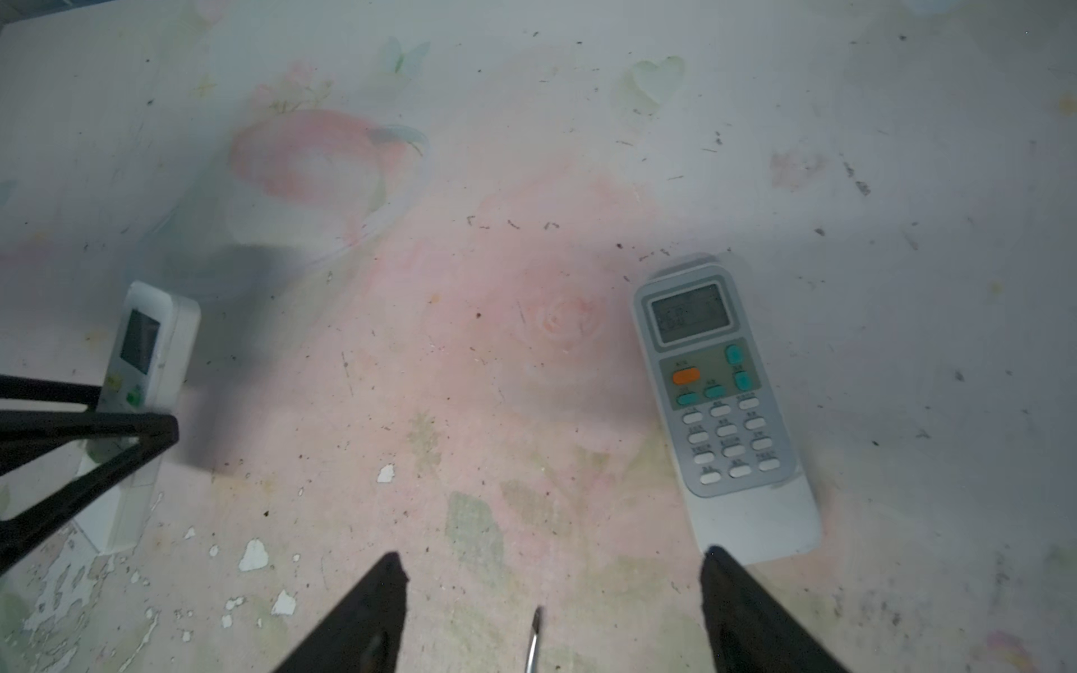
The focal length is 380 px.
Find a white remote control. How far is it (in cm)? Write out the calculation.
Position in the image: (746, 489)
Endpoints: (667, 434), (774, 396)
Size in pixels = √((774 − 667)² + (434 − 396)²) = 114 px
True size ≈ 5.3 cm
Distance from the camera = focal length × true size / size in pixels = 380 × 5.3 / 114 = 17.7 cm
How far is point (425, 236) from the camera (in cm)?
25.9
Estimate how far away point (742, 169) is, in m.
0.223
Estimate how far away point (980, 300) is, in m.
0.187
